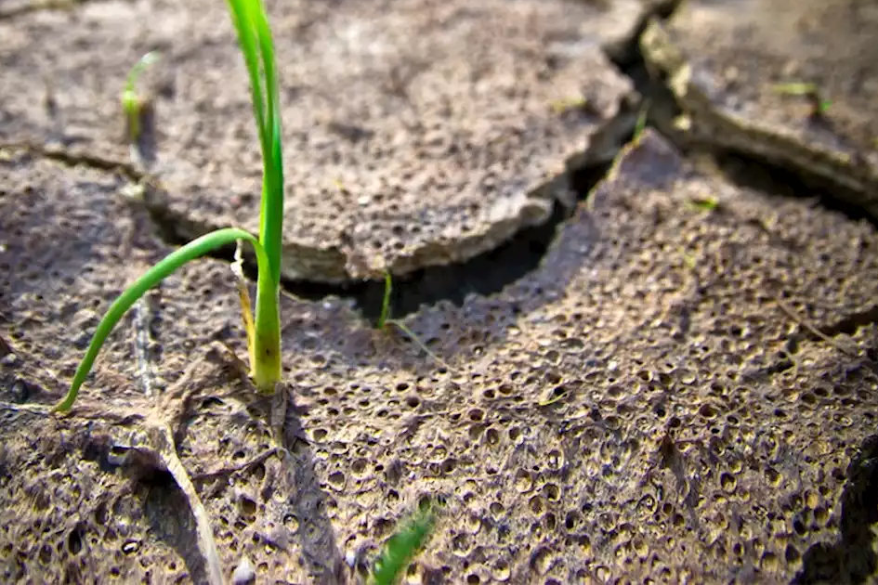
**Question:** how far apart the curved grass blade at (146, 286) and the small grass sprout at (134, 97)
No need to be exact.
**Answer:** around 0.08 metres

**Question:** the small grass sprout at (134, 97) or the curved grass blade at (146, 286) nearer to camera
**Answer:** the curved grass blade

